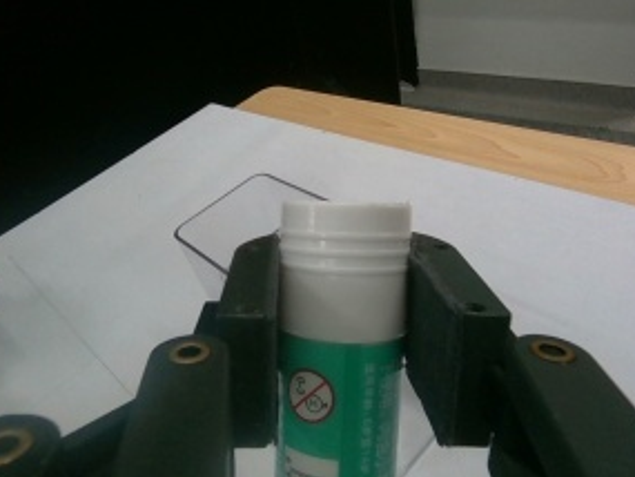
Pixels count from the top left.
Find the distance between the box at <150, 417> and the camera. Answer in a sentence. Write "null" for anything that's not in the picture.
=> null
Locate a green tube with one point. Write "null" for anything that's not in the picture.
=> <339, 371>
